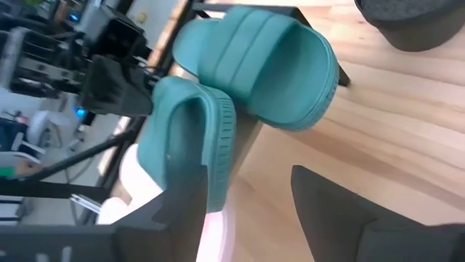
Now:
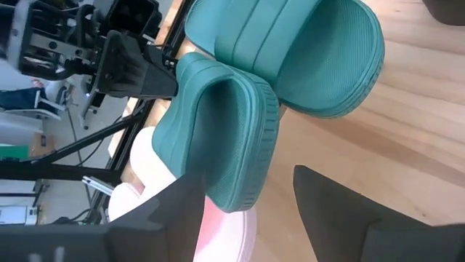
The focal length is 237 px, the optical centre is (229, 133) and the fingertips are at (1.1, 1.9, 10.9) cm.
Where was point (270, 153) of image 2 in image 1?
[230, 159]
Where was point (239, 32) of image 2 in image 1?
[218, 57]
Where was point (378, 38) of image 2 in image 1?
[332, 63]
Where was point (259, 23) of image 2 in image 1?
[235, 50]
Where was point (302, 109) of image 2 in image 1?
[274, 124]
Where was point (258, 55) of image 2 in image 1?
[234, 78]
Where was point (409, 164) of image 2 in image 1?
[378, 174]
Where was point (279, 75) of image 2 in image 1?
[252, 95]
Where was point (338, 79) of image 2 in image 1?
[302, 97]
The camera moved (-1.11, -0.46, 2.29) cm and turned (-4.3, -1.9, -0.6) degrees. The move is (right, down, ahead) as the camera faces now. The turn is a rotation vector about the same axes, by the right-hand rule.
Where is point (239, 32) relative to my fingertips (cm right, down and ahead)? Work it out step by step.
Same point in image 1: (218, 57)
Lens distortion: small
Corrected for the turn = (218, 57) rotated by (4.3, 1.9, 0.6) degrees = (227, 37)
Parallax in x = 227 - 239 = -12 px
Pixels from centre = 227 - 229 = -2 px
Depth = (focal length * move right - pixels from centre * move ahead) / parallax = (237 * (-1.11) - (-2) * 2.29) / (-12) = (-263.07 - (-4.58)) / (-12) = -258.49 / (-12) = 21.5 cm
Right of the camera = (x - centre x) * depth / focal length = (239 - 229) * 21.5 / 237 = 0.9 cm
Down from the camera = (y - centre y) * depth / focal length = (32 - 133) * 21.5 / 237 = -9.2 cm
Offset = (right, down, depth) - fingertips = (0.9, -9.2, 21.5) - (1.1, 1.9, 10.9) = (-0.2, -11.1, 10.6) cm
Would closing now pinch that exact spot? no
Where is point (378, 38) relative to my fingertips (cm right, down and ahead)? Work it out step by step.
Same point in image 1: (332, 63)
Lens distortion: small
Corrected for the turn = (332, 63) rotated by (4.3, 1.9, 0.6) degrees = (345, 43)
Parallax in x = 345 - 378 = -33 px
Pixels from centre = 345 - 229 = 116 px
Depth = (focal length * move right - pixels from centre * move ahead) / parallax = (237 * (-1.11) - 116 * 2.29) / (-33) = (-263.07 - 265.64) / (-33) = -528.71 / (-33) = 16.0 cm
Right of the camera ≈ 10.2 cm
Down from the camera ≈ -6.5 cm
Offset = (right, down, depth) - fingertips = (10.2, -6.5, 16.0) - (1.1, 1.9, 10.9) = (9.1, -8.4, 5.1) cm
Would closing now pinch that exact spot? no
